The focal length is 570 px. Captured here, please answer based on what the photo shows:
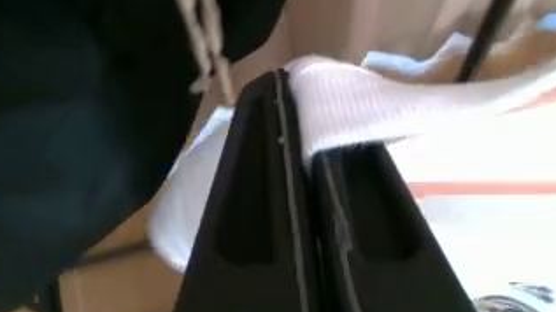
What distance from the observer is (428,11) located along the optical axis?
1.109 meters

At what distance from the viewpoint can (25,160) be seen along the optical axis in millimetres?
325

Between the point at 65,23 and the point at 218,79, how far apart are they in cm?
17.7

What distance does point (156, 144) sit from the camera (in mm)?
445

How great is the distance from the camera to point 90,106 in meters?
0.351

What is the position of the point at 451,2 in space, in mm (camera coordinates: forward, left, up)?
(1097, -336, 300)

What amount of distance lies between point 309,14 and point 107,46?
71.7 centimetres

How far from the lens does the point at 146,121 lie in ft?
1.361

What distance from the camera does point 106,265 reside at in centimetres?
116.5

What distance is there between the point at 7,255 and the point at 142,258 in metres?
0.809

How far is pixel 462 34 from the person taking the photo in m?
1.231

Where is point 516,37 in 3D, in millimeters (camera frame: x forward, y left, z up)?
(1361, -568, 285)

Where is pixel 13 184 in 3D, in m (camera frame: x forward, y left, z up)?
(0.329, 0.157, -0.017)

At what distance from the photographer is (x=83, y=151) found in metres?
0.368

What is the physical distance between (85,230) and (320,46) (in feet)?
2.546

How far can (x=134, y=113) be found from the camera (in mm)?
395
